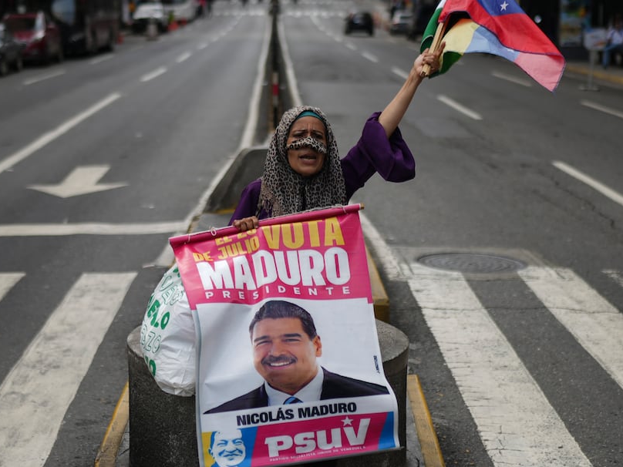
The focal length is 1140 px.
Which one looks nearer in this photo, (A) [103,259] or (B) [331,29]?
(A) [103,259]

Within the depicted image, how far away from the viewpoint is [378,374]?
13.6ft

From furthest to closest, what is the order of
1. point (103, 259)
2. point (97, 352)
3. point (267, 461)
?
1. point (103, 259)
2. point (97, 352)
3. point (267, 461)

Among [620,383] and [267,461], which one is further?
[620,383]

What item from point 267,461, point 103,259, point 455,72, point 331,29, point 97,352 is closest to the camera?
point 267,461

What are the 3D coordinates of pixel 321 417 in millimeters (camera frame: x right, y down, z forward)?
(34, 653, 4046)

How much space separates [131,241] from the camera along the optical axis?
35.5ft

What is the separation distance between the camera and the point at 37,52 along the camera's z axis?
122 feet

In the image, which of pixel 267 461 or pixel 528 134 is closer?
pixel 267 461

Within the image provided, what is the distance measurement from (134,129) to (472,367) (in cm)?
1359

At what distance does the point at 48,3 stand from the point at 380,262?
35.0 meters

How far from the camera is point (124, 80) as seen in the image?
31547mm

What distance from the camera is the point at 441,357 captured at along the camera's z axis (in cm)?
736

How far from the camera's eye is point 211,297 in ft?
13.3

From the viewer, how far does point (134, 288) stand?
904 cm

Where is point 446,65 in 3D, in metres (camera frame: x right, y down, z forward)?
(0.54, -0.67, 4.63)

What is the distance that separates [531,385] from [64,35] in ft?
124

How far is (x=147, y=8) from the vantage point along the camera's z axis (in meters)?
68.5

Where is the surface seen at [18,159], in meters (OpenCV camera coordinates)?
(-4.20, -1.07, 16.14)

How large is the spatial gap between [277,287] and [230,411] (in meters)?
0.48

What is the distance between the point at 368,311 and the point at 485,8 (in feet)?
4.47

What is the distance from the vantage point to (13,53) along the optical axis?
34479 mm

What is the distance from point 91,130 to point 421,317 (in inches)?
493
